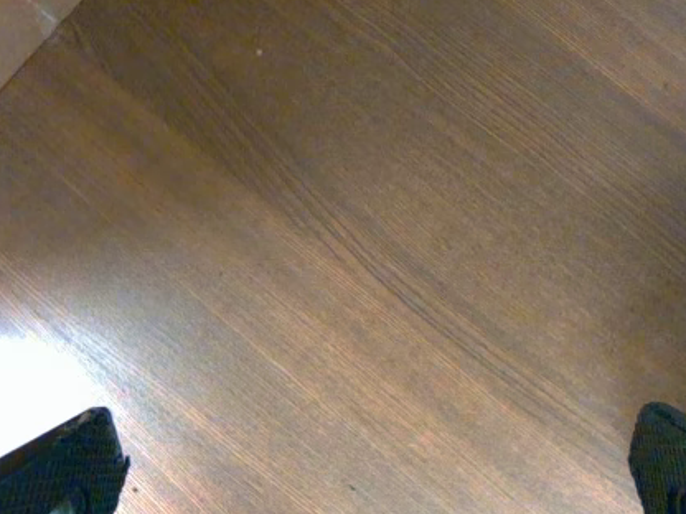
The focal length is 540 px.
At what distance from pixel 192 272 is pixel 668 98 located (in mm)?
444

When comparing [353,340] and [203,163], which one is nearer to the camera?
[353,340]

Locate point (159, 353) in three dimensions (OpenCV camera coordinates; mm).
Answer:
(-155, 82, 468)

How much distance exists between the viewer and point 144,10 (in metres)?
0.506

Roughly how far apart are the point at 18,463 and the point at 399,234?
1.300ft

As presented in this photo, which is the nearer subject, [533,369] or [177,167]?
[533,369]

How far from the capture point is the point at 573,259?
440 mm

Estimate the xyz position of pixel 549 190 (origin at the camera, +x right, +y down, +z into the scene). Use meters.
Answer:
(0.179, -0.058, 0.448)

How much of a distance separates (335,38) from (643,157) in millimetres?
293

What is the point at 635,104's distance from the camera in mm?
449

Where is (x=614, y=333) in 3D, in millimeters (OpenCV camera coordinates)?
(226, 64, 430)

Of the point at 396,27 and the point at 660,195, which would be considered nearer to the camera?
the point at 660,195

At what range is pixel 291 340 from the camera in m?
0.458

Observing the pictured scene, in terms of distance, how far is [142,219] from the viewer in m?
0.483

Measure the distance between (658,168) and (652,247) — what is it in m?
0.070

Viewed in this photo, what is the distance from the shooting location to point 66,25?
0.511 metres

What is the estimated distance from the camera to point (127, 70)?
500 millimetres

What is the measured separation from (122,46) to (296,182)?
8.22 inches

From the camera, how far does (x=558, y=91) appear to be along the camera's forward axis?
457mm

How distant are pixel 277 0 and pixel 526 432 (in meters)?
0.440

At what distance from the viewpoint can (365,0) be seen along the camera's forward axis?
1.594 feet
